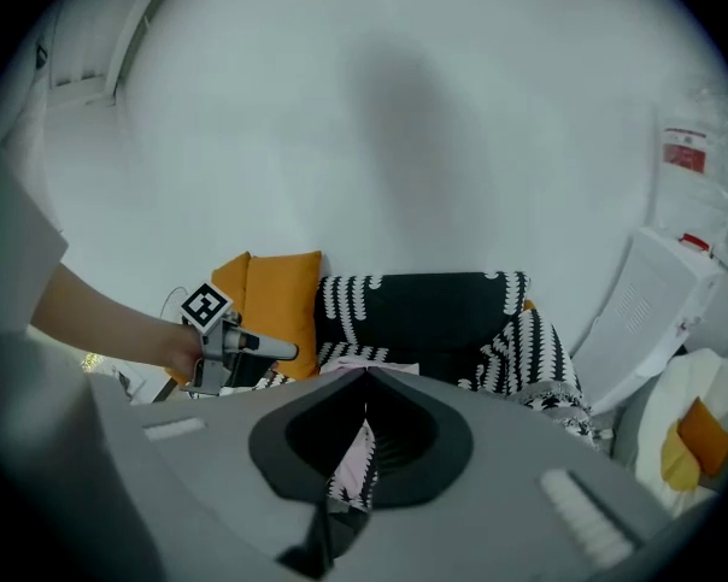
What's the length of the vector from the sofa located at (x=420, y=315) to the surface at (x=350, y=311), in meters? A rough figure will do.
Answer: Approximately 0.27m.
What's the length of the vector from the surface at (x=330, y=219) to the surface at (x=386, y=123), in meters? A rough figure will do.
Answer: Approximately 0.35m.
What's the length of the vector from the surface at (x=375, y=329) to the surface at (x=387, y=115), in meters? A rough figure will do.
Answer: Approximately 0.72m.
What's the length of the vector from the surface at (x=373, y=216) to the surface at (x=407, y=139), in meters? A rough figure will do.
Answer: Approximately 0.25m.
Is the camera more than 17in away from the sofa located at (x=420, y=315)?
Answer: Yes.
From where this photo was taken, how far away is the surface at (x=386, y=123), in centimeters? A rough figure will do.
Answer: Approximately 37cm.
